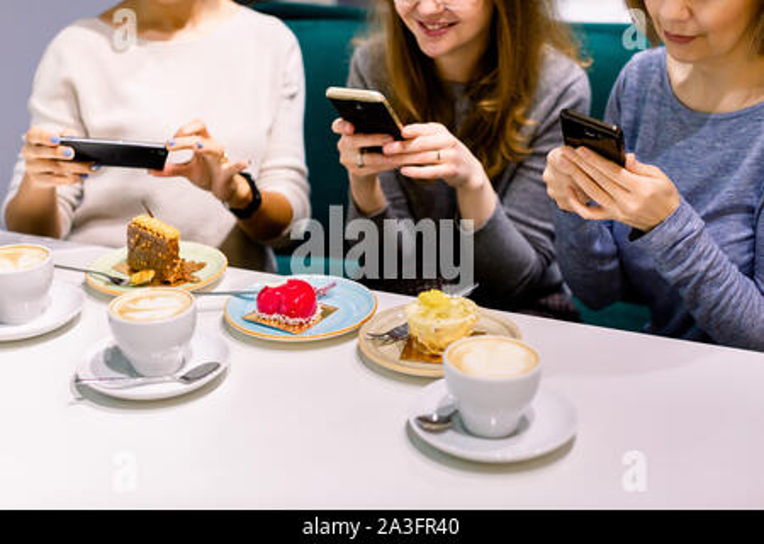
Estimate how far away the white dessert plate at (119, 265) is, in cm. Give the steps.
Opposite edges: (84, 275), (228, 266)
True size ≈ 26.7 cm
Apparent size = √((228 - 84)² + (275 - 266)²) = 144 px
Focal length ≈ 730 px
Distance = focal length · true size / apparent size = 730 · 26.7 / 144 = 135.4 cm
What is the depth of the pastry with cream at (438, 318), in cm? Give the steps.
Opposite edges: (406, 322), (476, 322)
True size ≈ 9.8 cm
Apparent size = 476 - 406 = 70 px
Distance = focal length · true size / apparent size = 730 · 9.8 / 70 = 102.2 cm
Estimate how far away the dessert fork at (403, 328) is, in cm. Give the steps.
Opposite edges: (371, 338), (476, 283)
True size ≈ 17.3 cm
Apparent size = √((476 - 371)² + (338 - 283)²) = 119 px
Distance = focal length · true size / apparent size = 730 · 17.3 / 119 = 106.1 cm
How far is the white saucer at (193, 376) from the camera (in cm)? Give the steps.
Opposite edges: (72, 375), (229, 362)
True size ≈ 21.3 cm
Apparent size = √((229 - 72)² + (375 - 362)²) = 158 px
Distance = focal length · true size / apparent size = 730 · 21.3 / 158 = 98.4 cm
